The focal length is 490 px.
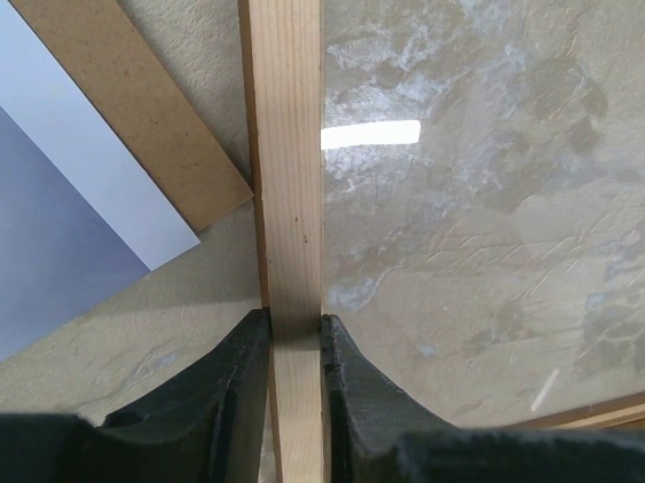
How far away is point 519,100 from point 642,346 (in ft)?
0.514

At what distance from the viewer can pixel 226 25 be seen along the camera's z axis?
115 millimetres

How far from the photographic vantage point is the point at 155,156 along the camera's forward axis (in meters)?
0.122

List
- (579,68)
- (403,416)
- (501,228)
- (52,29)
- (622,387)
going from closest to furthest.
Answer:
(403,416), (52,29), (579,68), (501,228), (622,387)

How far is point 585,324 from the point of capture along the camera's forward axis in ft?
0.695

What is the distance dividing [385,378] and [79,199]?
86 mm

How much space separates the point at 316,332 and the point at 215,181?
0.053 m

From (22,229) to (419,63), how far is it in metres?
0.111

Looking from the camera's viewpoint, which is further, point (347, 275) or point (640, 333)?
point (640, 333)

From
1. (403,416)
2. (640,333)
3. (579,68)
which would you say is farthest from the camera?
(640,333)

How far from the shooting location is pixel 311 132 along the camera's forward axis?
0.380 ft

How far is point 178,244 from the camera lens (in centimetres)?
13.4

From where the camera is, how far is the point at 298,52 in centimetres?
10.7

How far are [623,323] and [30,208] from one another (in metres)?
0.233

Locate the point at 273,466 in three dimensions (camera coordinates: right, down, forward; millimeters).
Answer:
(-20, 93, 203)

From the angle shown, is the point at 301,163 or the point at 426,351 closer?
the point at 301,163

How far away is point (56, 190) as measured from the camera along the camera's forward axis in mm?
120

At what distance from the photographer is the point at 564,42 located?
0.458 feet

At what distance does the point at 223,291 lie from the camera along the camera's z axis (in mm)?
154

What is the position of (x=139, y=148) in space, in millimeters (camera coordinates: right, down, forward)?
(-45, -23, 120)

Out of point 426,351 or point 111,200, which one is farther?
point 426,351

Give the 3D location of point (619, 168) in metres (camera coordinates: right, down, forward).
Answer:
(0.103, -0.025, 0.170)

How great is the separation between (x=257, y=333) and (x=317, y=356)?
37 millimetres
